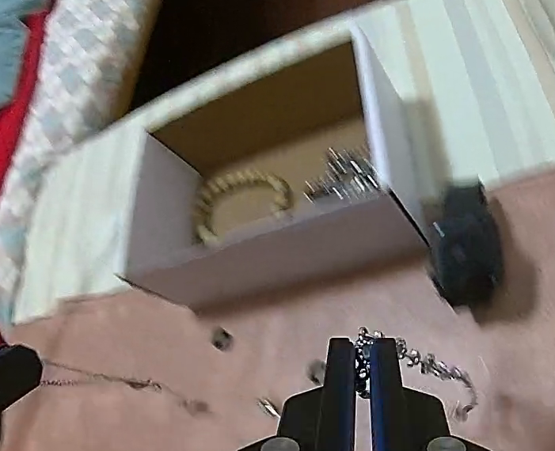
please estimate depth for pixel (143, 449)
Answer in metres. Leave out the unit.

0.321

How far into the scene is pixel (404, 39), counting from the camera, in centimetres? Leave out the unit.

35.4

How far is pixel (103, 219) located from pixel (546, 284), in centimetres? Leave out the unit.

39.1

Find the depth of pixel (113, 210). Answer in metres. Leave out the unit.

0.456

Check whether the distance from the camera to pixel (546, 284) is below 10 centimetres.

Nope

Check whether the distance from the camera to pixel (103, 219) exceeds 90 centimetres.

Nope

